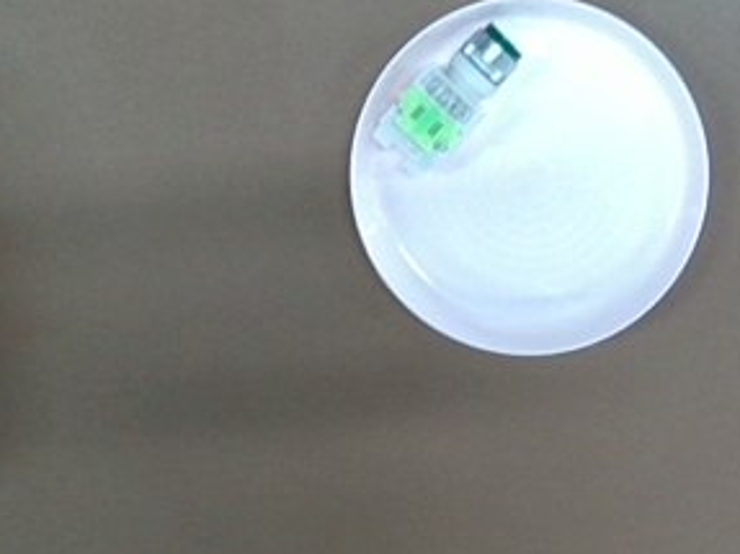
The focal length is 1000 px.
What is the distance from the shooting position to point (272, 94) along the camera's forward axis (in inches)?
21.41

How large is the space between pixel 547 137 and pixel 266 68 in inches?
5.96

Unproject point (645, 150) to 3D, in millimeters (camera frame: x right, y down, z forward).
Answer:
(143, -66, 507)

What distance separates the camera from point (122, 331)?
0.587 metres

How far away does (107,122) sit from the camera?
1.851 ft

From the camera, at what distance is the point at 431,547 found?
1.899 feet

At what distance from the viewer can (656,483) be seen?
0.545m

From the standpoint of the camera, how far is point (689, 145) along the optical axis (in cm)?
49.7

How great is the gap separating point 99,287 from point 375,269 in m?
0.156

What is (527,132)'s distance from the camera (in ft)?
1.708

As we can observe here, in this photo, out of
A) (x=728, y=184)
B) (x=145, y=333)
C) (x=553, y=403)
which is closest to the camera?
(x=728, y=184)

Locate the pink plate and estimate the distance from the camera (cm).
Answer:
[532, 176], 52.4 cm

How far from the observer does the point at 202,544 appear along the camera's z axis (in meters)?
0.605

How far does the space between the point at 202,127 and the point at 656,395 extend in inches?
11.23

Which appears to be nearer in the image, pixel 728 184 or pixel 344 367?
pixel 728 184

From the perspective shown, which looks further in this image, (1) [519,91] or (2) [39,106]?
(2) [39,106]

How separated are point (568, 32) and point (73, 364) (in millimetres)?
333

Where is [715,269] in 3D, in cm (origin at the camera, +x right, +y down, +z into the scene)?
(18.5, -0.5, 51.6)
